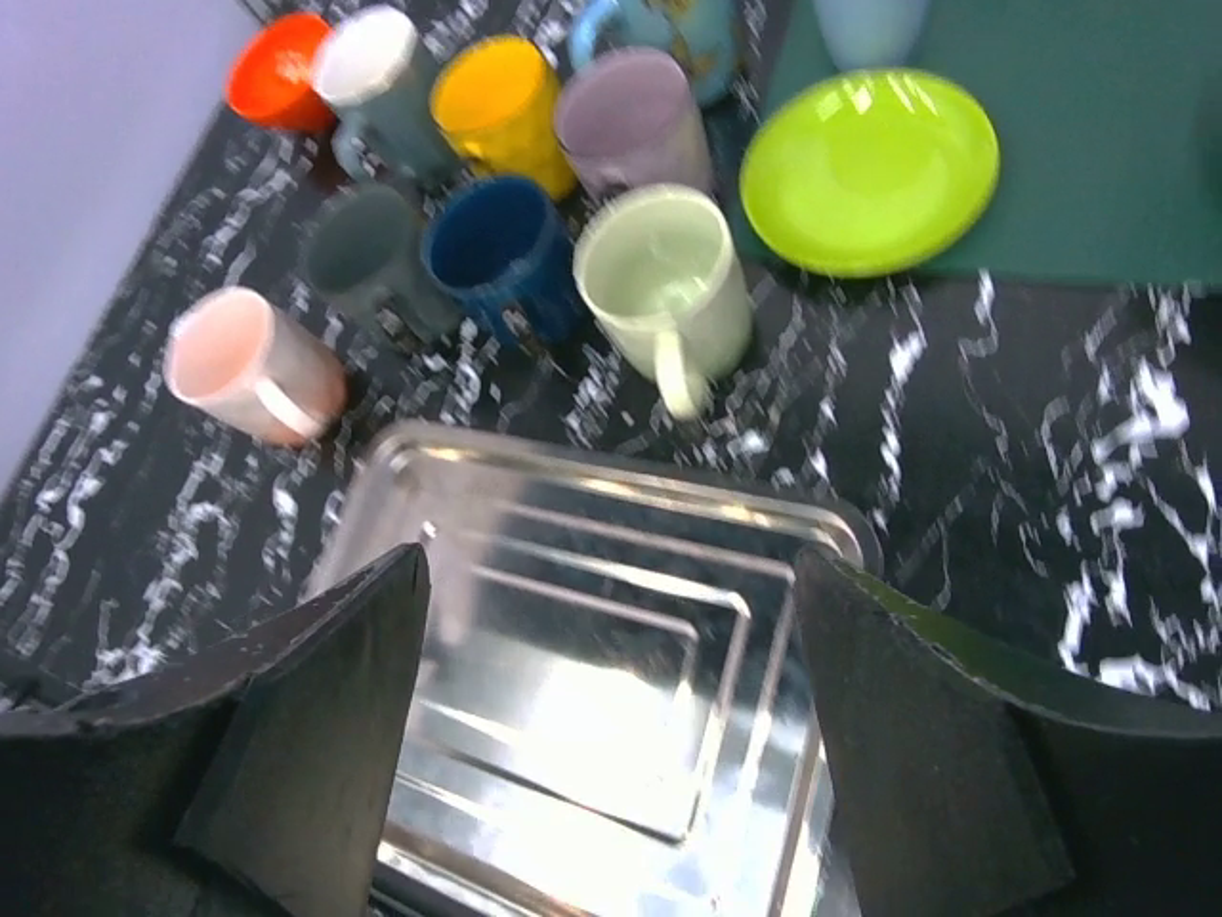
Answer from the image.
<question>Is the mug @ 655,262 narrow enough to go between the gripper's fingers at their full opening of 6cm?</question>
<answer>No.</answer>
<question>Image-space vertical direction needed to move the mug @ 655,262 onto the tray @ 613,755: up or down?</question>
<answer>Down.</answer>
